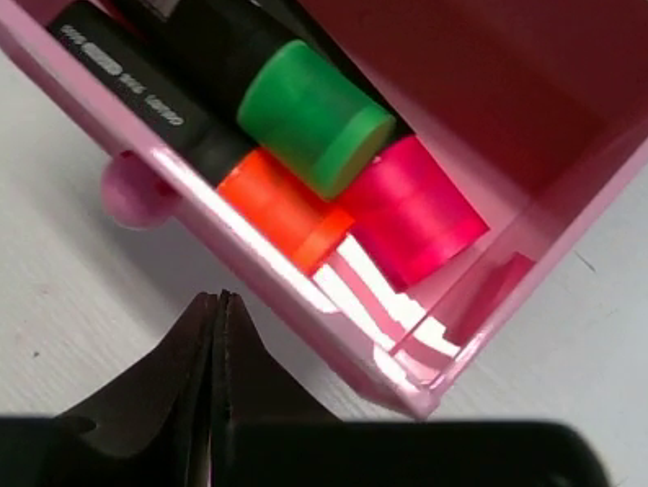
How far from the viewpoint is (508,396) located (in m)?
0.260

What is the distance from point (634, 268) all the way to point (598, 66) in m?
0.150

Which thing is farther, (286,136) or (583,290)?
(583,290)

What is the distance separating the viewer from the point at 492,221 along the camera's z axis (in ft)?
0.605

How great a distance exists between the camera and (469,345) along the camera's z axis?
0.108 metres

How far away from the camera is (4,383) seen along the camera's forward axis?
0.245 meters

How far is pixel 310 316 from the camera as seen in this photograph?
4.09 inches

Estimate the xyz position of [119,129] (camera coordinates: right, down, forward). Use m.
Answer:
(-0.035, -0.020, 0.108)

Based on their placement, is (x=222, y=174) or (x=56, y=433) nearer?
(x=56, y=433)

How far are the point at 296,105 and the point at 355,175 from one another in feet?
0.074

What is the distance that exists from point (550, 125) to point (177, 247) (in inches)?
5.92

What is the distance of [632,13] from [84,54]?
5.30 inches

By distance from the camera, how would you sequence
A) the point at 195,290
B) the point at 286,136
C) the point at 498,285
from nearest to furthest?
the point at 498,285 < the point at 286,136 < the point at 195,290

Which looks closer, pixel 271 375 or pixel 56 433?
pixel 56 433

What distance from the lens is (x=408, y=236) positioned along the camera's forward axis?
168 millimetres

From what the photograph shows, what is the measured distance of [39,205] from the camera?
0.261 metres

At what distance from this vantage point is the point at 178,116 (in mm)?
171

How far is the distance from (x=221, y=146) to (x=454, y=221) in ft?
0.209

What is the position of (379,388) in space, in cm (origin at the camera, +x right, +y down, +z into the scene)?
(0.9, 2.4, 10.7)

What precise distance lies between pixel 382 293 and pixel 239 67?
0.070m

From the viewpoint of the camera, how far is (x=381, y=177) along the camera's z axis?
16.7cm

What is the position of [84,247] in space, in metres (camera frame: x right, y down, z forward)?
(-0.101, 0.002, 0.259)

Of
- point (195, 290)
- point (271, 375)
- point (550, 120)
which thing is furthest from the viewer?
point (195, 290)
